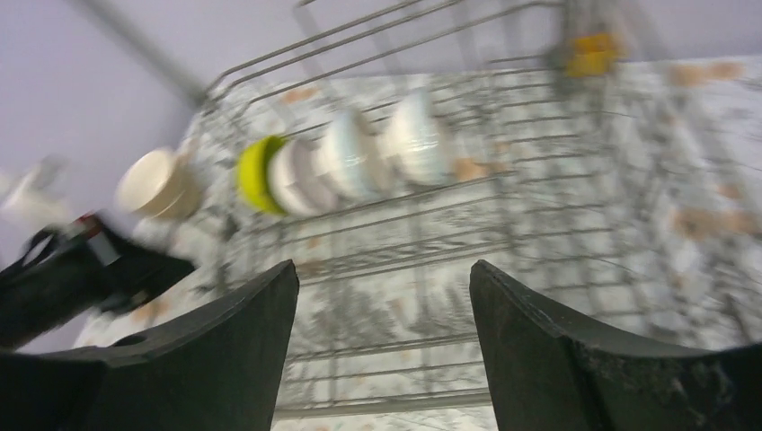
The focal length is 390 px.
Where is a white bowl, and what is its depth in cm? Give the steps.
Pixel: (416, 143)
Edge pixels: (397, 107), (437, 184)
Span in the image = sqrt((437 - 397)^2 + (184 - 107)^2) = 87 px
Physical span: about 10.2 cm
Depth = focal length * physical span / span in the image = 390 * 10.2 / 87 = 45.7 cm
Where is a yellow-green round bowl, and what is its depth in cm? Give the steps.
Pixel: (255, 159)
Edge pixels: (261, 140), (262, 210)
Span in the image = sqrt((262 - 261)^2 + (210 - 140)^2) = 70 px
Physical span: about 9.0 cm
Depth = focal length * physical span / span in the image = 390 * 9.0 / 70 = 50.1 cm
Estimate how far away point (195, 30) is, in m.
0.693
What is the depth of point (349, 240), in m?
0.549
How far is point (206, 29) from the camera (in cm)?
68.3
